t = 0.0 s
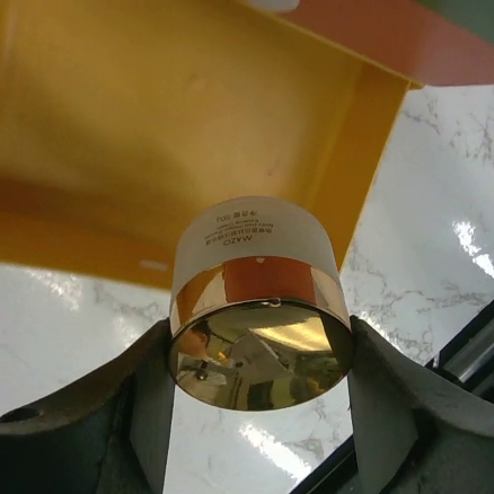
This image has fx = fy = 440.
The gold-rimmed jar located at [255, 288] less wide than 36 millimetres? Nope.
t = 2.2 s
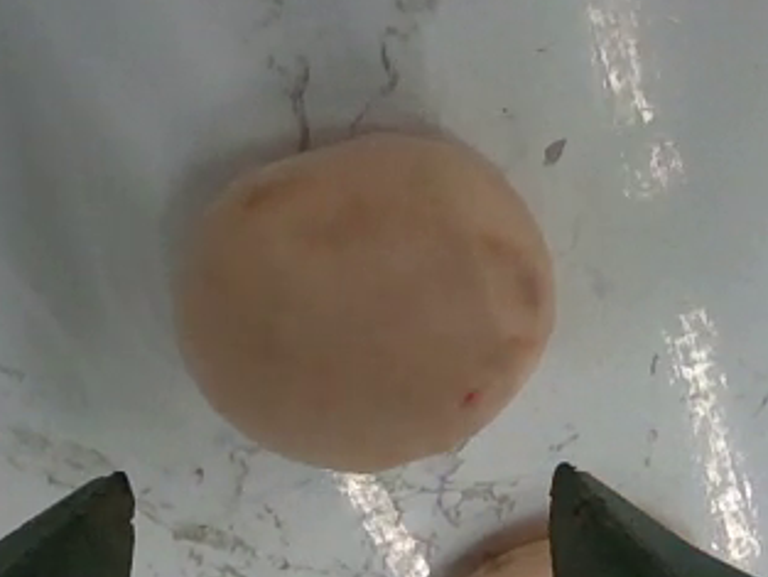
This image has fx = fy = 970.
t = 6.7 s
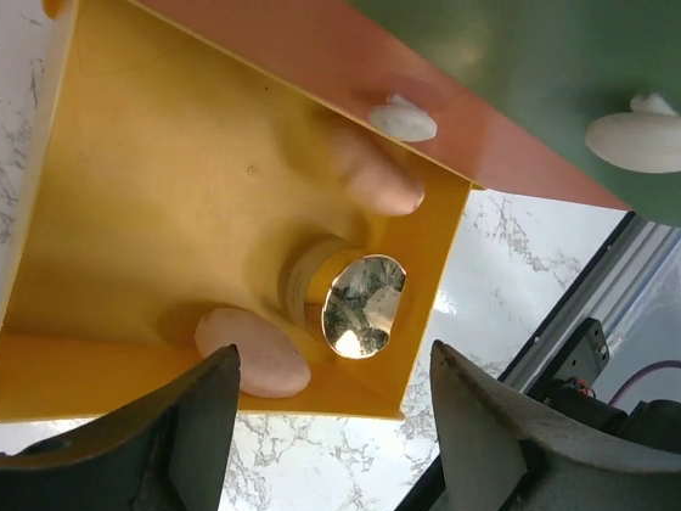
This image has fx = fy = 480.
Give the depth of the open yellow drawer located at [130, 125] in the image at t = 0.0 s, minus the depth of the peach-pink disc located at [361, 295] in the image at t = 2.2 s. 92 millimetres.
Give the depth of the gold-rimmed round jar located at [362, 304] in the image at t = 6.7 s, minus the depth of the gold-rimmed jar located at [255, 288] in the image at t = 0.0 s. 121 millimetres.
